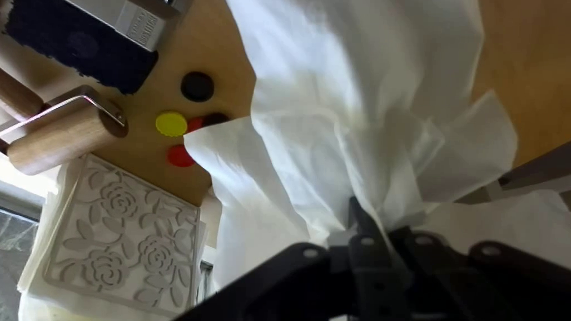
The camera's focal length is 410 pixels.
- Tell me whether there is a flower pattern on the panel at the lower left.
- Yes, the panel has a raised flower pattern.
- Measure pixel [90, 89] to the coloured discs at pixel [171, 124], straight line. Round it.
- 8 cm.
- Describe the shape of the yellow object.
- It is round and flat, like a disc.
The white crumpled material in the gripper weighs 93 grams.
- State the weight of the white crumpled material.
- 93 grams
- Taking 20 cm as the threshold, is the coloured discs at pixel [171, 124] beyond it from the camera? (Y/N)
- Y.
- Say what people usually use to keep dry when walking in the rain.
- People usually use an umbrella or a raincoat.
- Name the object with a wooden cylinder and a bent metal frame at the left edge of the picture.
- It looks like a hand roller with a wooden cylinder.
